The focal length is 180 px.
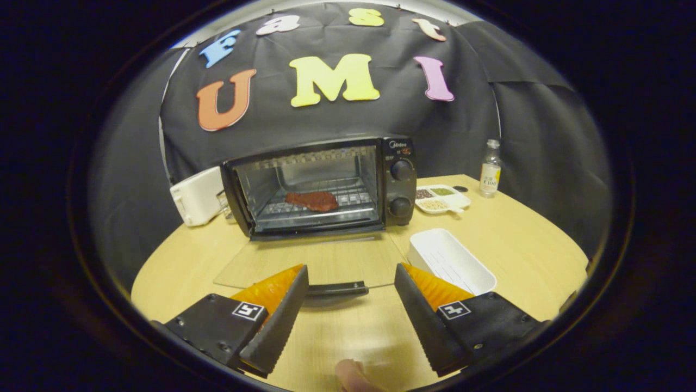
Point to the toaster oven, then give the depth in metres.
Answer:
[320,187], 0.489 metres

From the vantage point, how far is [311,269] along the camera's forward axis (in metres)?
0.26

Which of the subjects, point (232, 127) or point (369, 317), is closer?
point (369, 317)

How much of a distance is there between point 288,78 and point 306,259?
29.40 inches

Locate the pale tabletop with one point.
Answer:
(505, 239)

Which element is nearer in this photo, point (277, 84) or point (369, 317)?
point (369, 317)

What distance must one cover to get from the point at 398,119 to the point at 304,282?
0.71m

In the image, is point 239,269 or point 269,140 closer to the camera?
point 239,269

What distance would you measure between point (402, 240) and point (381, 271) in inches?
3.62

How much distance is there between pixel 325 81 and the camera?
54.0cm

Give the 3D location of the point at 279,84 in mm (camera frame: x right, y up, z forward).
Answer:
(-297, 532, 509)

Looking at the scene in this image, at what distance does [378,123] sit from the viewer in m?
0.63

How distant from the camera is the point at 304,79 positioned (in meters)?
0.52

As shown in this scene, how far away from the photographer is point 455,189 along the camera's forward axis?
0.51 meters

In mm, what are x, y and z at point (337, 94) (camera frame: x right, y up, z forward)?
(-61, 473, 568)

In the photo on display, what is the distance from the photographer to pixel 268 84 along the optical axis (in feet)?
1.62

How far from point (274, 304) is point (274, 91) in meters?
0.77

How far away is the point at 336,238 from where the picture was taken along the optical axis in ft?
1.11

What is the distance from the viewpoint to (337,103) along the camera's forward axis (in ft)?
1.91

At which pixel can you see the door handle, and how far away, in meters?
(337,289), 0.161 meters
